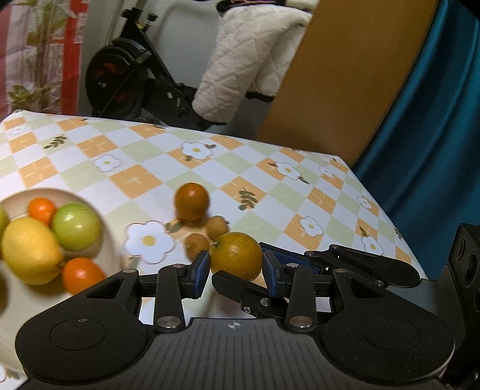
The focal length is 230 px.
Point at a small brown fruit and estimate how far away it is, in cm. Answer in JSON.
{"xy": [195, 243], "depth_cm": 21.9}
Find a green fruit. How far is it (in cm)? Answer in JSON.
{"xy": [75, 225], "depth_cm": 16.0}
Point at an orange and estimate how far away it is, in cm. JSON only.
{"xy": [80, 272], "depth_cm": 14.0}
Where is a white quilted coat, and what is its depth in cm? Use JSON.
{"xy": [259, 40], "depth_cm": 57.4}
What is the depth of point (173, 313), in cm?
6.7
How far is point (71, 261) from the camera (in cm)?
14.3
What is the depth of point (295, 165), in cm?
45.8
